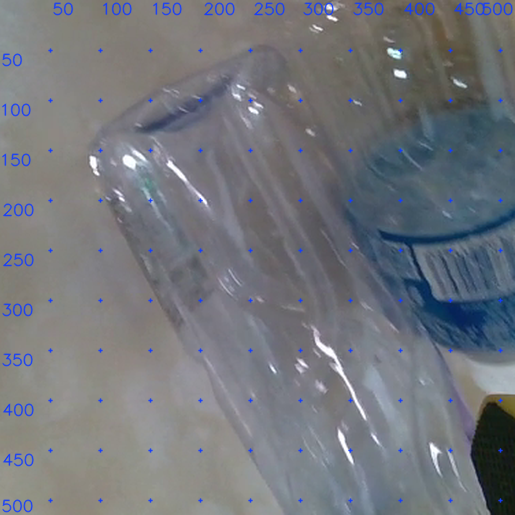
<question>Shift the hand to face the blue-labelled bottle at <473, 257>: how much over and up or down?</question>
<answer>0.062 meters right, 0.009 meters up</answer>
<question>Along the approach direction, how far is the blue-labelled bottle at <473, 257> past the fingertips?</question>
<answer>0.040 meters</answer>
